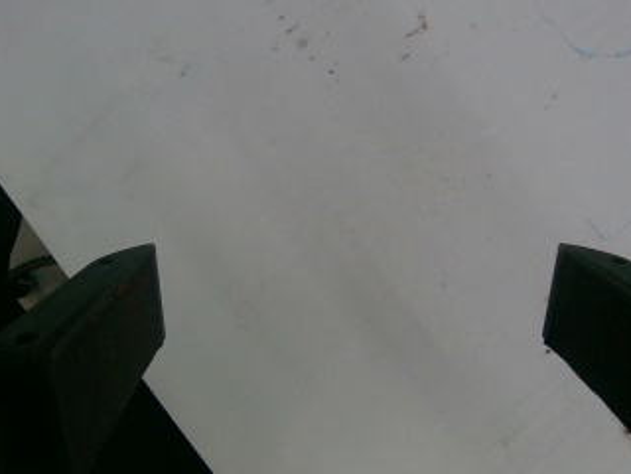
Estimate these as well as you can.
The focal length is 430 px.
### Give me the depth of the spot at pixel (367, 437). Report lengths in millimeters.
232 millimeters

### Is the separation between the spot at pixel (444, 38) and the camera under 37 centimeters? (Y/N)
Y

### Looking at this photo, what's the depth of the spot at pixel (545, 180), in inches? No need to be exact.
9 inches

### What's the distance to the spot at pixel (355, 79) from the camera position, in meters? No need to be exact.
0.24 meters

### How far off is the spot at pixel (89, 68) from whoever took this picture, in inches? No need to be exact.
9 inches

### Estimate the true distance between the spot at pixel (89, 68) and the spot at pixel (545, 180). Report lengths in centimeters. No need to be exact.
26 centimeters

